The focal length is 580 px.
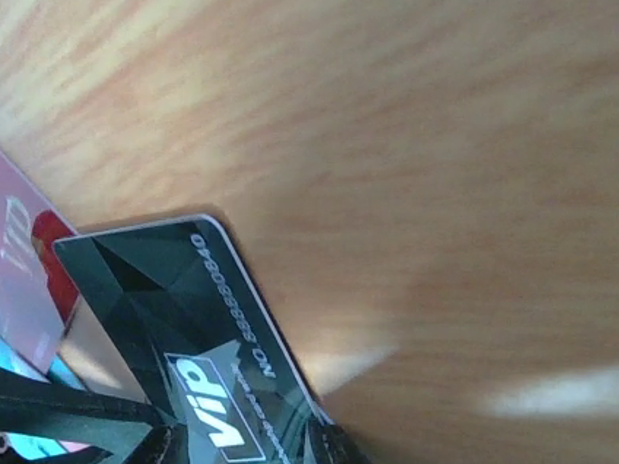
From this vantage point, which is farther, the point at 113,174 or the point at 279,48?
the point at 113,174

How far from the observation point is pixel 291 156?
68 mm

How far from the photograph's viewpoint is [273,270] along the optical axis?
81mm

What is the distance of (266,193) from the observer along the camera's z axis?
74mm

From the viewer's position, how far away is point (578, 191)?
0.172ft

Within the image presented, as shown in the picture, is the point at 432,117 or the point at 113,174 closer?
the point at 432,117

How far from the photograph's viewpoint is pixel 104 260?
0.106m

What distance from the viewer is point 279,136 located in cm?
6.7

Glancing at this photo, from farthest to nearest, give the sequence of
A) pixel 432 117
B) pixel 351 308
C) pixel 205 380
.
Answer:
pixel 205 380
pixel 351 308
pixel 432 117

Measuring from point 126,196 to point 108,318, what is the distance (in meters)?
0.039

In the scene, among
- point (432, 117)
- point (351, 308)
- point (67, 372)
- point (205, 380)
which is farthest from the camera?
point (67, 372)

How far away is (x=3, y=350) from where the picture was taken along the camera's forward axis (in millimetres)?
184

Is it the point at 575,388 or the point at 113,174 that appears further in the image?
the point at 113,174

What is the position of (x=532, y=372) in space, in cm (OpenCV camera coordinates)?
(2.4, 1.6, 6.6)

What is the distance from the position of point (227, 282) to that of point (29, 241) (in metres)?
0.063

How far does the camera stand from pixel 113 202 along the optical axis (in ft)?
0.312

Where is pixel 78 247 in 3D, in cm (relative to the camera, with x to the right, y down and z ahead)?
(-4.6, 0.3, 11.0)

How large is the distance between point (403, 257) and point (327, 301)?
0.60 inches

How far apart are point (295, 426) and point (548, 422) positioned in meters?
0.044

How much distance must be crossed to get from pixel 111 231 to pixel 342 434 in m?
0.052

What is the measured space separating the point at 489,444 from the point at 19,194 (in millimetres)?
98

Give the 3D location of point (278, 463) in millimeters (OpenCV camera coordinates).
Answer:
(-6, 45, 109)

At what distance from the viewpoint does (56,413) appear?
0.128 meters
